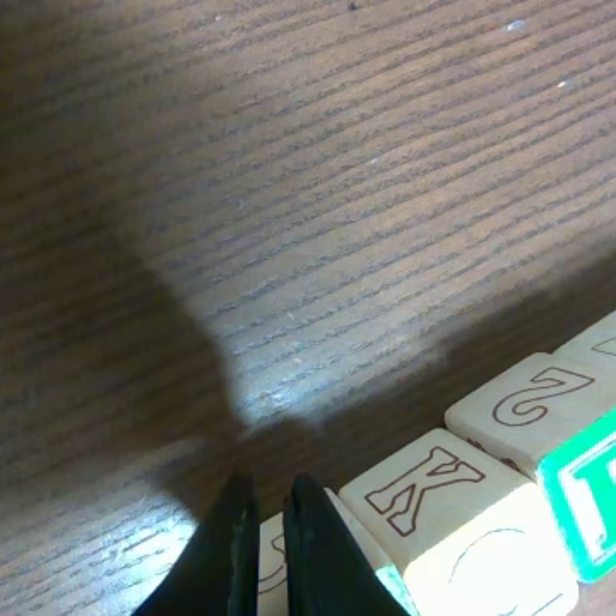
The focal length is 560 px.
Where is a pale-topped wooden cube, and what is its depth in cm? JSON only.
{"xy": [456, 515], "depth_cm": 9.8}
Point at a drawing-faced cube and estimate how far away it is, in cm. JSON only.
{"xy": [565, 418], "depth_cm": 10.5}
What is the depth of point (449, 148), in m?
0.119
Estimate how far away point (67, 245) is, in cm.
10.0
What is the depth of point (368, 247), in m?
0.116
